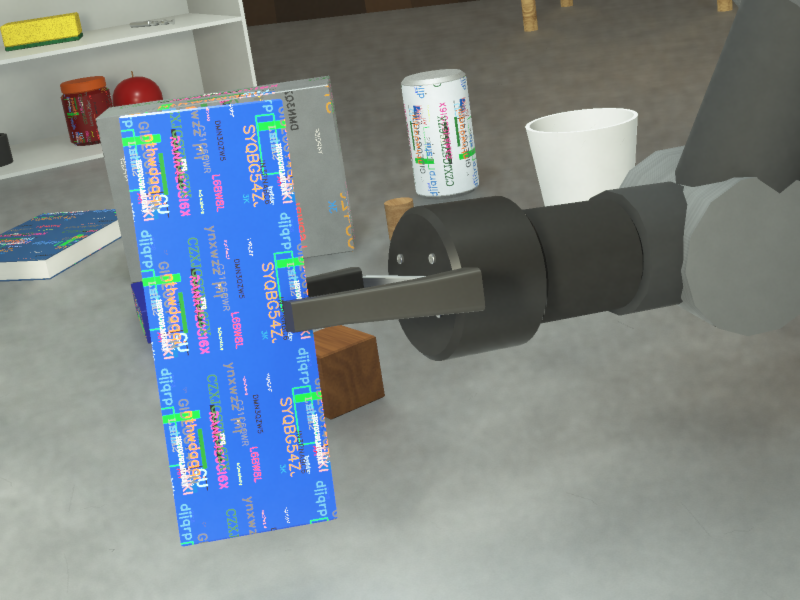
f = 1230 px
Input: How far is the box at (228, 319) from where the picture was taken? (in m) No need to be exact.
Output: 0.52 m
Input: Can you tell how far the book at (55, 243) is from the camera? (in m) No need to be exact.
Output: 1.21 m
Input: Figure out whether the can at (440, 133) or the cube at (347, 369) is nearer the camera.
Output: The cube
